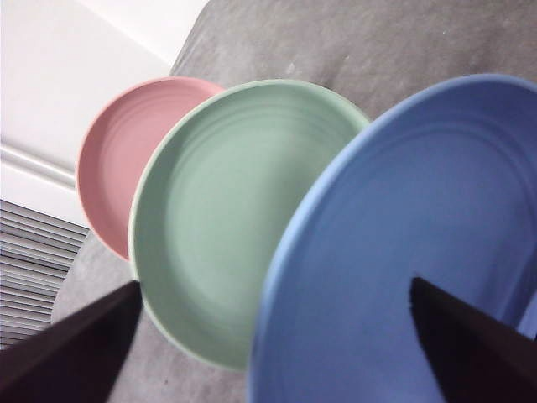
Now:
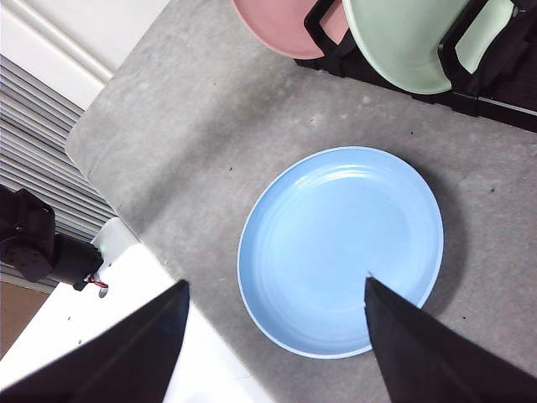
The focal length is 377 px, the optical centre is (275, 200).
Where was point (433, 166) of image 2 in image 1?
out of view
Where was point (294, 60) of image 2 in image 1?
hidden
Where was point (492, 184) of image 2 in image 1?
out of view
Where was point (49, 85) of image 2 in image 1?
[61, 218]
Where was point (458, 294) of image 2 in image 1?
out of view
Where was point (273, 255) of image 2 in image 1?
out of view
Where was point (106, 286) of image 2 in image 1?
out of view
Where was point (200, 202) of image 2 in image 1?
out of view
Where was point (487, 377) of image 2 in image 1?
on the gripper
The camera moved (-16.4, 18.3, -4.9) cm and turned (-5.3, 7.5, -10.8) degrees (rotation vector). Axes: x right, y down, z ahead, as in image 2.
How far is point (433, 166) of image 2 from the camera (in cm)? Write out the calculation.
In image 1: out of view, so can't triangulate
Depth by eye ≈ 34.9 cm
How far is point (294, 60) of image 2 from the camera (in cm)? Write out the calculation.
In image 1: hidden, so can't triangulate
Depth by eye ≈ 50.7 cm
